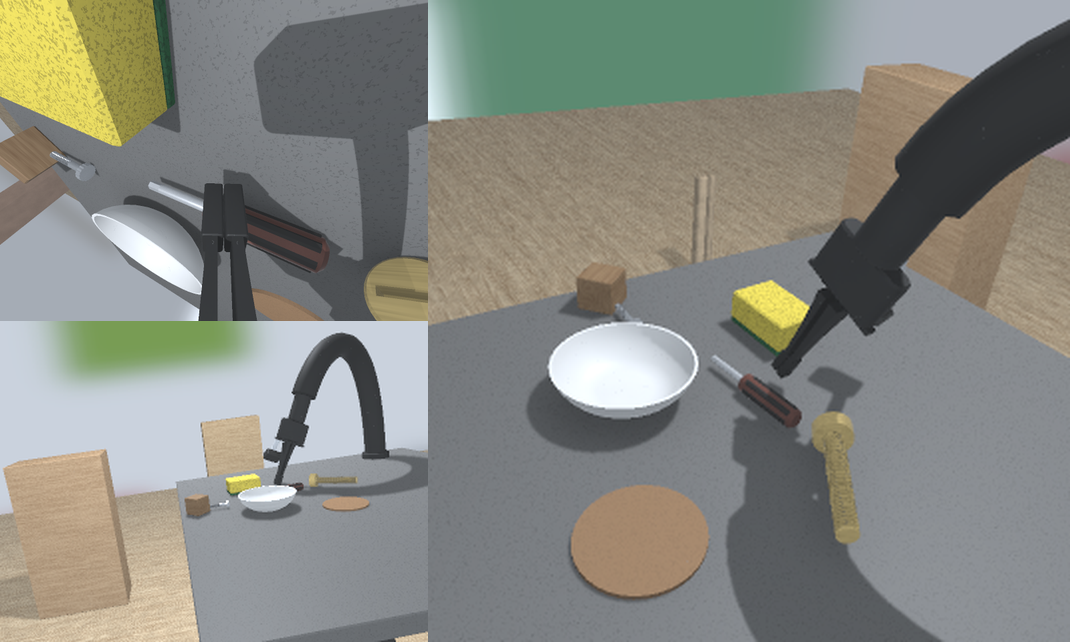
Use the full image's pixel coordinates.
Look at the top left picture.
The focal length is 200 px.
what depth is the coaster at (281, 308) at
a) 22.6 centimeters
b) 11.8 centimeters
a

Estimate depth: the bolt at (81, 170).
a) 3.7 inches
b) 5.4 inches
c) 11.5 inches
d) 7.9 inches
d

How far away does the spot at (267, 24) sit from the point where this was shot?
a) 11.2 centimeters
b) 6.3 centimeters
b

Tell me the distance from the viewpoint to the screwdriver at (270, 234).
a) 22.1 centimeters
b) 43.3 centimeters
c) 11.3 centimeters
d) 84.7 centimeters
c

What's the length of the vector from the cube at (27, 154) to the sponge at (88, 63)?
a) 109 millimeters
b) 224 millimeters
b

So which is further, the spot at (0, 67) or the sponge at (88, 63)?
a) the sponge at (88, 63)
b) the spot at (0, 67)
b

